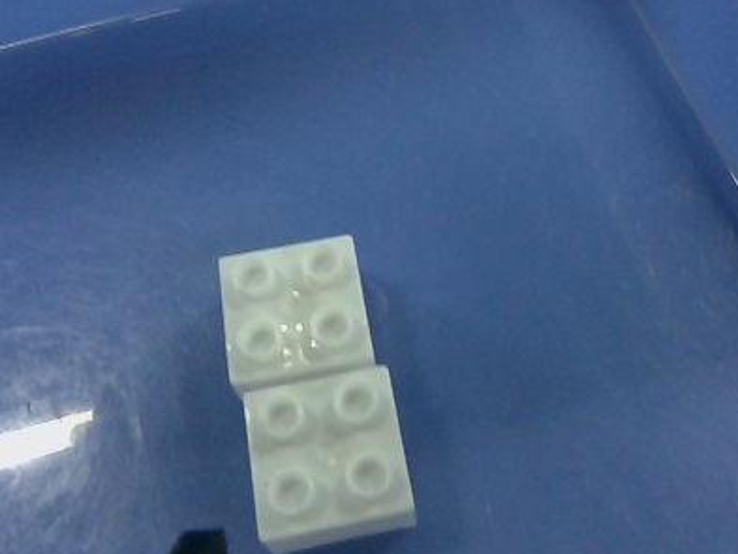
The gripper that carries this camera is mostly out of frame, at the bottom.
Question: Is 9 inches more than the distance from the fingertips to the tray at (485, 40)? Yes or no?
Answer: Yes.

